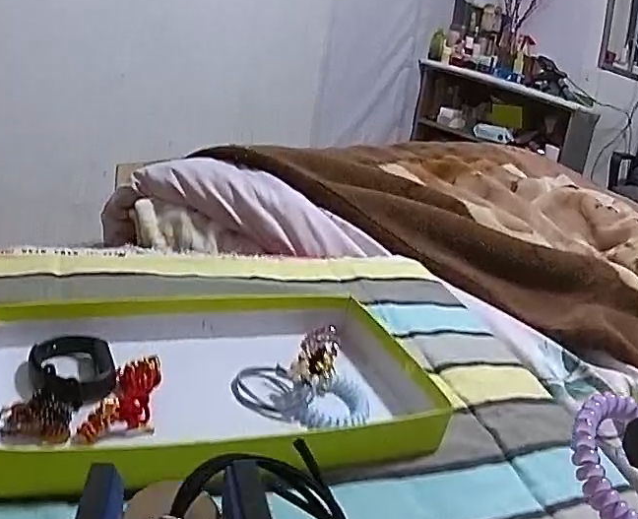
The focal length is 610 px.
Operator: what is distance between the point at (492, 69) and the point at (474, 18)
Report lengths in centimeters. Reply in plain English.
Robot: The distance is about 33 cm.
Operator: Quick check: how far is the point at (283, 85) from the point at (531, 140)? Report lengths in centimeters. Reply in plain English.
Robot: Best guess: 119 cm.
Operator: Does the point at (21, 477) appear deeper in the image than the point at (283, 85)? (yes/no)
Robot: No.
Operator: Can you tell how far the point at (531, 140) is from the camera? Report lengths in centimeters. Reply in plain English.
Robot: Roughly 248 cm from the viewpoint.
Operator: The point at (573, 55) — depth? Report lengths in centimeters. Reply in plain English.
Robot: Depth: 247 cm.
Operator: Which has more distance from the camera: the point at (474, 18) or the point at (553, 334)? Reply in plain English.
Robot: the point at (474, 18)
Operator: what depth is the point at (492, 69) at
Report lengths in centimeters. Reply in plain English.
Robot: That's 245 cm.
